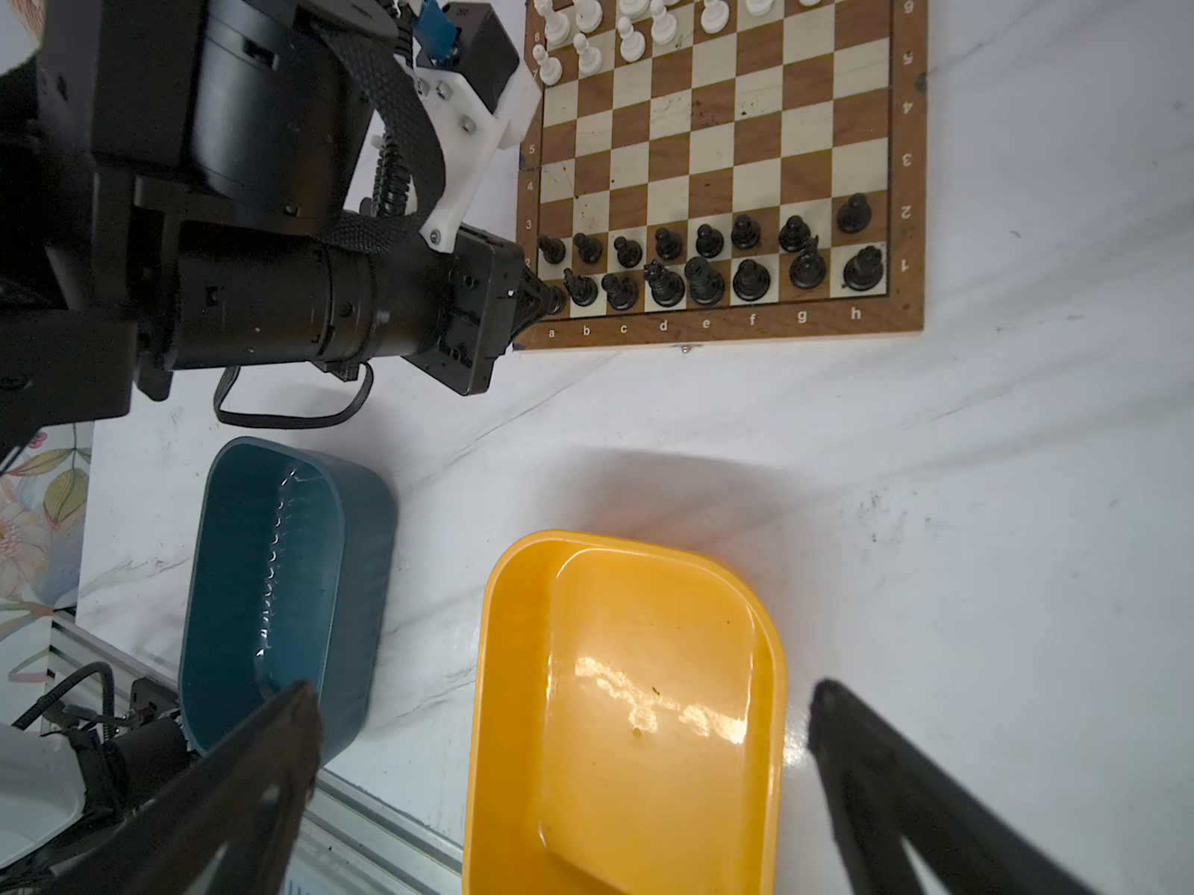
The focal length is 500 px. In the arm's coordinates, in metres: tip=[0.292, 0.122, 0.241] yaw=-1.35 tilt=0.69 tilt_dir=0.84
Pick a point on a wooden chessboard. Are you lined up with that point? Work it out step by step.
Wooden chessboard: pixel (770, 116)
Going straight down, the gripper lands at: (700, 560)
Offset right in the picture: about 0.038 m
Offset up in the picture: about 0.227 m
Picture right, in the arm's axes = (cos(yaw), sin(yaw)) = (cos(-1.35), sin(-1.35)) = (0.219, -0.976)
Picture up, in the arm's axes = (-sin(yaw), cos(yaw)) = (0.976, 0.219)
Move = offset right * picture right + offset up * picture up = 0.038 * (0.219, -0.976) + 0.227 * (0.976, 0.219) = (0.230, 0.013) m
New position = tip + move = (0.292, 0.122) + (0.230, 0.013) = (0.522, 0.135) m
Distance to move = sqrt(0.230^2 + 0.013^2) = 0.230 m
Lined up (within 0.02 m)? 0.230 >= 0.02, so no
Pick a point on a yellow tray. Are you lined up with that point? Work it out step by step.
Yellow tray: pixel (631, 688)
Going straight down, the gripper lands at: (700, 560)
Offset right in the picture: about -0.055 m
Offset up in the picture: about -0.089 m
Picture right, in the arm's axes = (cos(yaw), sin(yaw)) = (cos(-1.35), sin(-1.35)) = (0.219, -0.976)
Picture up, in the arm's axes = (-sin(yaw), cos(yaw)) = (0.976, 0.219)
Move = offset right * picture right + offset up * picture up = -0.055 * (0.219, -0.976) + (-0.089) * (0.976, 0.219) = (-0.099, 0.034) m
New position = tip + move = (0.292, 0.122) + (-0.099, 0.034) = (0.193, 0.156) m
Distance to move = sqrt((-0.099)^2 + 0.034^2) = 0.105 m
Lined up (within 0.02 m)? 0.105 >= 0.02, so no
